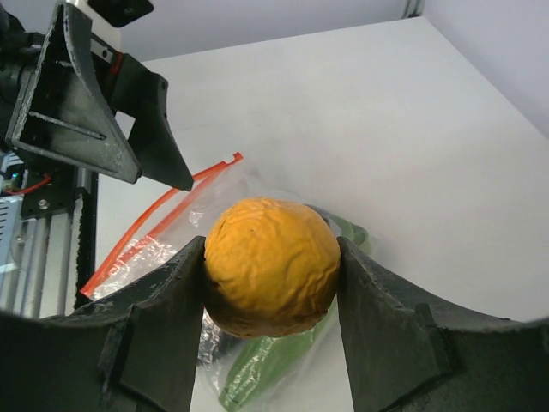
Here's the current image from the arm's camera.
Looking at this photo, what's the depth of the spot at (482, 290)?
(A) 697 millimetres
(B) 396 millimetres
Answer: B
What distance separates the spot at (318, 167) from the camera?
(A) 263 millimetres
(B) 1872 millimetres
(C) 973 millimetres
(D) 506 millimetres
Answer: D
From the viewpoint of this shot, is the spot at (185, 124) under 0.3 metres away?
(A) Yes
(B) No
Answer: B
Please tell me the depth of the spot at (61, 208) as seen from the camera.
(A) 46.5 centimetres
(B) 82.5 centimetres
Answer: A
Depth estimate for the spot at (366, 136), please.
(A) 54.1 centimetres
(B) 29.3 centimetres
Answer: A
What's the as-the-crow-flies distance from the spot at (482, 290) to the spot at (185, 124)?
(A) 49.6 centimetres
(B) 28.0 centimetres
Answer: A
